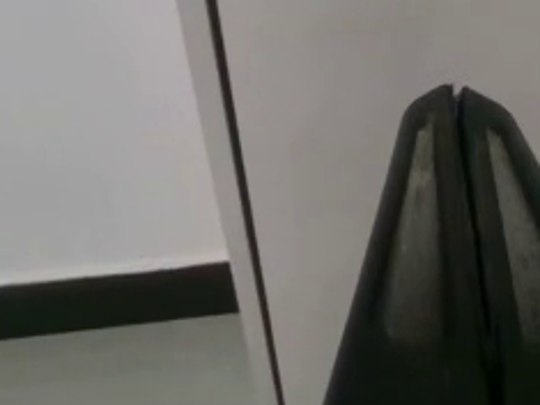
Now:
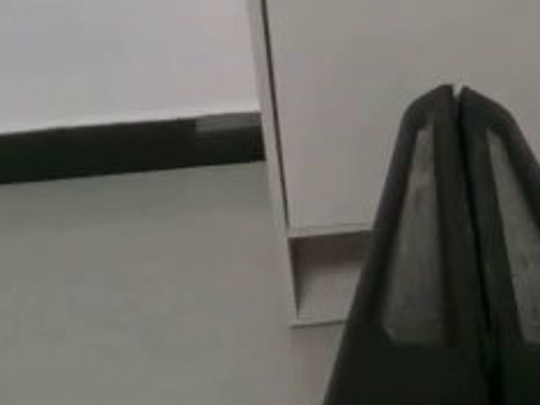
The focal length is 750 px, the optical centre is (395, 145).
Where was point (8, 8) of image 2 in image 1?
out of view
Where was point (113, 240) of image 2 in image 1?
out of view
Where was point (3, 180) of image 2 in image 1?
out of view
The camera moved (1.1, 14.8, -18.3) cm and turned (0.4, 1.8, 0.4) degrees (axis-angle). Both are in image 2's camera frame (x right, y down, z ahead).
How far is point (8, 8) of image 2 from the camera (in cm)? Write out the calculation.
In image 1: out of view, so can't triangulate
Estimated depth ≈ 73.4 cm
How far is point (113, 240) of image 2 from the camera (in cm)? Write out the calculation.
In image 1: out of view, so can't triangulate
Estimated depth ≈ 79.8 cm
